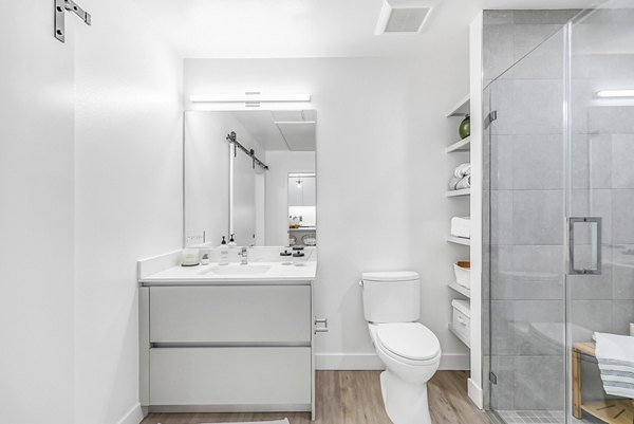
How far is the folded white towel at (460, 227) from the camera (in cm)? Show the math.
Edges: (460, 216), (460, 238)
True size ≈ 14.2 cm
Size in pixels = 238 - 216 = 22 px
Focal length ≈ 350 px
Distance = focal length · true size / size in pixels = 350 · 14.2 / 22 = 225.9 cm
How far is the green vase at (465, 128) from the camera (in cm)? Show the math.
Edges: (466, 115), (465, 138)
True size ≈ 15.6 cm
Size in pixels = √((466 - 465)² + (138 - 115)²) = 23 px
Distance = focal length · true size / size in pixels = 350 · 15.6 / 23 = 237.4 cm
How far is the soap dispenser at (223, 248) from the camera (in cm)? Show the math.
Edges: (224, 235), (223, 264)
True size ≈ 21.8 cm
Size in pixels = √((224 - 223)² + (264 - 235)²) = 29 px
Distance = focal length · true size / size in pixels = 350 · 21.8 / 29 = 263.1 cm
